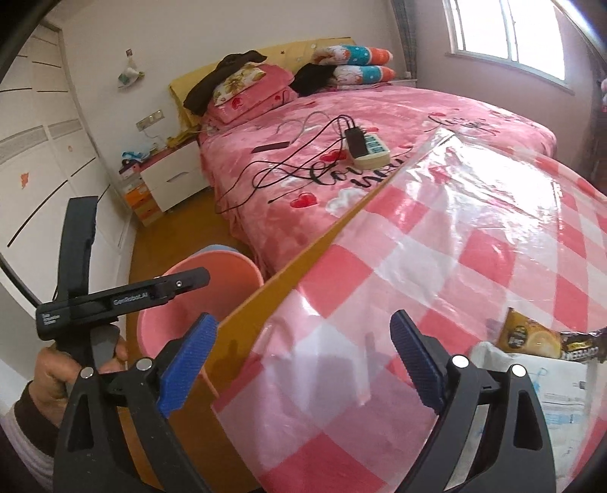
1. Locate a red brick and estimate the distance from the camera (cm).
Not visible.
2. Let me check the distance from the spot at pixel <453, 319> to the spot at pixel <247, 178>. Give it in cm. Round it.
62 centimetres.
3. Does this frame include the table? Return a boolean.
True
